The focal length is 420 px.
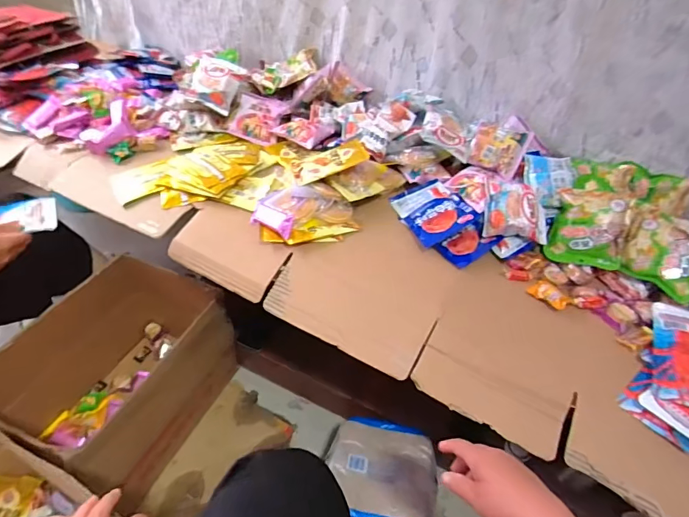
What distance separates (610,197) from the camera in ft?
2.571

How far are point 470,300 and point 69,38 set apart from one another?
4.265 ft

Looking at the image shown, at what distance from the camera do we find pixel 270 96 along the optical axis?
1.076 m

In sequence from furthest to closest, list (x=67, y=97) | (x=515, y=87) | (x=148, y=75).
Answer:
(x=148, y=75), (x=67, y=97), (x=515, y=87)

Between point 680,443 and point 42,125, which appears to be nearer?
point 680,443

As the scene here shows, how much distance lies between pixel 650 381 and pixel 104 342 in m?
1.052

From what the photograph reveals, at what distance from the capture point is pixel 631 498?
555 mm

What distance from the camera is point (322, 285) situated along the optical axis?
29.47 inches

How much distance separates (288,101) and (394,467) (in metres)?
0.877

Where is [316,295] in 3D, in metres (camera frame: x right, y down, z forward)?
(-0.050, 0.065, 0.738)

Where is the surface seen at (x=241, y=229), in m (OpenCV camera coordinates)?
(-0.196, -0.056, 0.803)

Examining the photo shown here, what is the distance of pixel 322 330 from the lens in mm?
705

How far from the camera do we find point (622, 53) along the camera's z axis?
778 mm

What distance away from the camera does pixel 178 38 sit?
1.251 meters

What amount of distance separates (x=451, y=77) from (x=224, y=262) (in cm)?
65.2

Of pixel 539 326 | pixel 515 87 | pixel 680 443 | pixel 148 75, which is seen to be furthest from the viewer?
pixel 148 75

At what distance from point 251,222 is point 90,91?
0.584 m

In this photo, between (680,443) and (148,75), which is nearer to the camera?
(680,443)

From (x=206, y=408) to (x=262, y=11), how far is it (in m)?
0.991

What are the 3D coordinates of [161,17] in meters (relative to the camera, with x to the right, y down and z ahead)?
(-0.542, -0.712, 1.233)

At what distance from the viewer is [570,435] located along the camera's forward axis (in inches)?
23.65

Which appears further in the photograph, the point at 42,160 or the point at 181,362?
the point at 42,160

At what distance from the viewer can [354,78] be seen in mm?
1068
